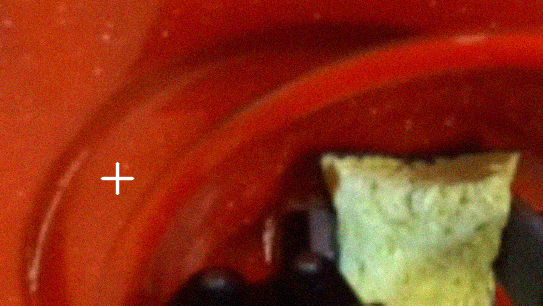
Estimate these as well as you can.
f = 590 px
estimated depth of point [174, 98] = 160 millimetres
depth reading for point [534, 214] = 148 millimetres
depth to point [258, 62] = 154 millimetres
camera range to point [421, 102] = 155 millimetres
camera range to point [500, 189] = 148 millimetres
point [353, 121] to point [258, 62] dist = 30 millimetres
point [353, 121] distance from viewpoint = 160 millimetres
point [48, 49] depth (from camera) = 147 millimetres
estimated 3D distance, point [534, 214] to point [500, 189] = 11 millimetres
